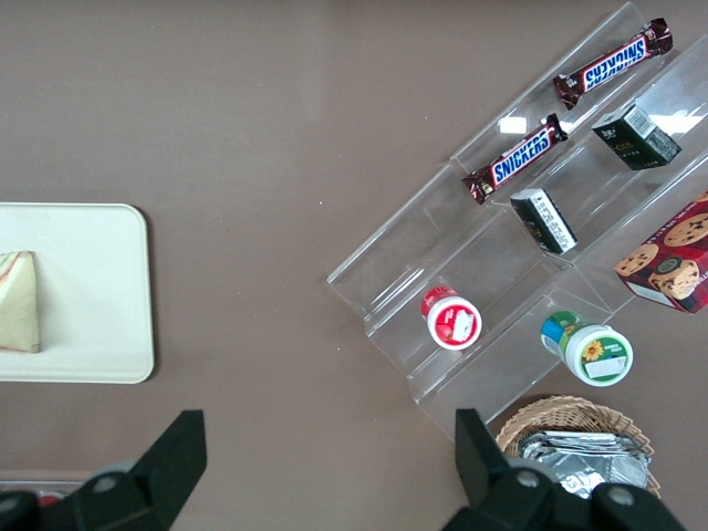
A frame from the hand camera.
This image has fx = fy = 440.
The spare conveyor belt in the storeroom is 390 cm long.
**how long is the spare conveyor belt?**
390 cm

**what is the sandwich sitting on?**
the white rectangular tray

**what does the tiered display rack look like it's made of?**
clear plastic, probably acrylic

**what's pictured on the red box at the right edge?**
chocolate chip cookies

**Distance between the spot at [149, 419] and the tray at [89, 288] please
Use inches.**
~8.3 inches.

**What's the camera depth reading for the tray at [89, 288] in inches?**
~24.6 inches.

